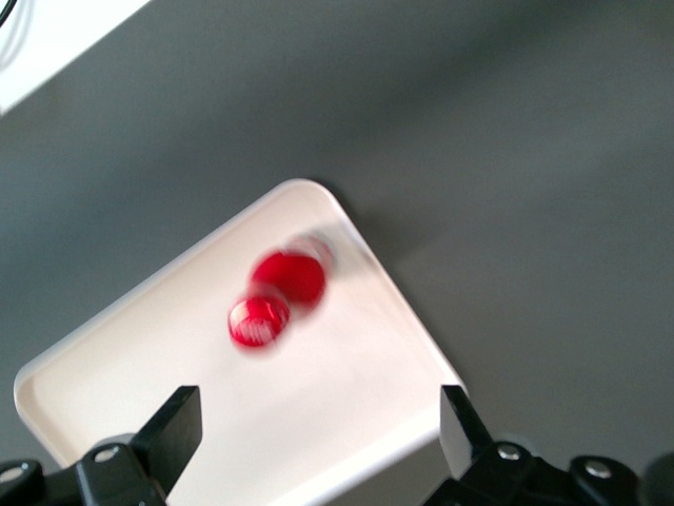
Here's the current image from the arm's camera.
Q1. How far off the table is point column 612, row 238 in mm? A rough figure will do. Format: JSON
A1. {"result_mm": 0}

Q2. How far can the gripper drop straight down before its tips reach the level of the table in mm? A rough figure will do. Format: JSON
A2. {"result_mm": 216}

